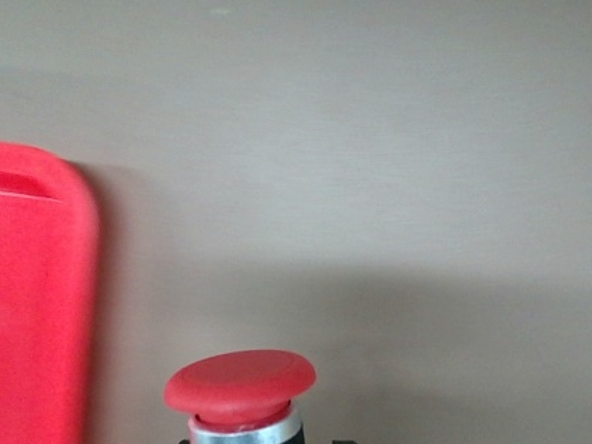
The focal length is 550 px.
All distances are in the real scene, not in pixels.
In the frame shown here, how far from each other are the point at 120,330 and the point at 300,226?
4.36 inches

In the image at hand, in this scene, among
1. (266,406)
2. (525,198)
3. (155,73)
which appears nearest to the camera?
(266,406)

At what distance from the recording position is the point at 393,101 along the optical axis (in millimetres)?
272

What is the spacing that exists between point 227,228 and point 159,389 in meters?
0.09

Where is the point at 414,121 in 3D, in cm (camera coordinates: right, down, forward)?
(5.8, -4.9, 27.1)

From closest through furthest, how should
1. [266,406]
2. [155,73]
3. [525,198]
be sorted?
[266,406]
[525,198]
[155,73]

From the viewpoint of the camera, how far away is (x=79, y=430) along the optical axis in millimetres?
288

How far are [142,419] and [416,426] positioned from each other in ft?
0.47

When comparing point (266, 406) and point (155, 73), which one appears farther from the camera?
point (155, 73)

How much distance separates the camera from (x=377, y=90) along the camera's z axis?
10.76 inches

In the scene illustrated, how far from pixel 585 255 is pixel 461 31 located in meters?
0.12

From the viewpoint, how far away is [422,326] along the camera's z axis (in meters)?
0.27

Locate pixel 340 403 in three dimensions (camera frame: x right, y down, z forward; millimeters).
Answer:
(23, 93, 273)

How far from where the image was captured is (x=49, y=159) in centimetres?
26.6

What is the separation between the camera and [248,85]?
28.1cm

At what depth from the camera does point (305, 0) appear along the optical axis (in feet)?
0.91

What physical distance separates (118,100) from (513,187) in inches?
8.03

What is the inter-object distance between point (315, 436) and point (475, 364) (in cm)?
8.9

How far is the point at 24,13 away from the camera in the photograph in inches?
11.62

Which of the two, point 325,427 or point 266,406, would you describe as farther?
point 325,427

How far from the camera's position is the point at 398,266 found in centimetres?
27.0

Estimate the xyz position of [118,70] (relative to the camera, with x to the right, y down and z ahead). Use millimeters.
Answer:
(-92, -78, 289)
